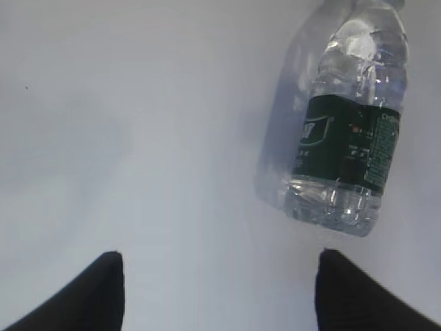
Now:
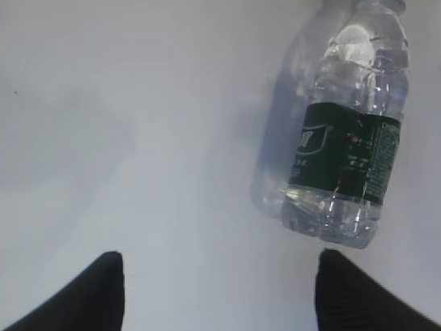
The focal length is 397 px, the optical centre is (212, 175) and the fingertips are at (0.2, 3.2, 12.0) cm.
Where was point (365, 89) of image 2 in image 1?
[366, 81]
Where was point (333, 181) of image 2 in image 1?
[335, 171]
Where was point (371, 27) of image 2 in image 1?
[371, 21]
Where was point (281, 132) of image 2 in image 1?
[284, 126]
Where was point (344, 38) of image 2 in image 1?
[344, 33]
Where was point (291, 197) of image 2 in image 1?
[295, 187]
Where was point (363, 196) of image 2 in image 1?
[364, 184]
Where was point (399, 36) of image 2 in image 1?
[398, 31]
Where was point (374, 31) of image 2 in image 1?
[373, 25]
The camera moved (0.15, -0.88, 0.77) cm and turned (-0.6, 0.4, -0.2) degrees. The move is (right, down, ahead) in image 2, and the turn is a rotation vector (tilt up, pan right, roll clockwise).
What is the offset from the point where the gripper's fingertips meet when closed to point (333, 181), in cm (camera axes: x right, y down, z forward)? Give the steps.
Same point in image 1: (335, 171)
Lens distortion: small
Corrected for the turn = (335, 171) rotated by (0.6, -0.4, 0.2) degrees = (332, 167)
Parallax in y = 167 − 181 = -14 px
Pixels from centre = 167 − 175 = -8 px
Depth = (focal length × move down − pixels from centre × move ahead) / parallax = (397 × (-0.88) − (-8) × 0.77) / (-14) = (-349.36 − (-6.16)) / (-14) = -343.2 / (-14) = 24.5 cm
Right of the camera = (x − centre x) × depth / focal length = (333 − 212) × 24.5 / 397 = 7.5 cm
Down from the camera = (y − centre y) × depth / focal length = (181 − 175) × 24.5 / 397 = 0.4 cm
From the fingertips = (right, down, depth) − fingertips = (7.5, 0.4, 24.5) − (0.2, 3.2, 12.0) = (7.3, -2.8, 12.5) cm
Between the fingers? no
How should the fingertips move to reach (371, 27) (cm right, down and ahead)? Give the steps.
Same point in image 1: (371, 21)
Lens distortion: small, but the parallax is too slight for a reliable depth
Depth by eye ≈ 24.9 cm
Right of the camera ≈ 9.8 cm
Down from the camera ≈ -9.2 cm
From the fingertips = (right, down, depth) − fingertips = (9.8, -9.2, 24.9) − (0.2, 3.2, 12.0) = (9.6, -12.4, 12.9) cm
Between the fingers? no
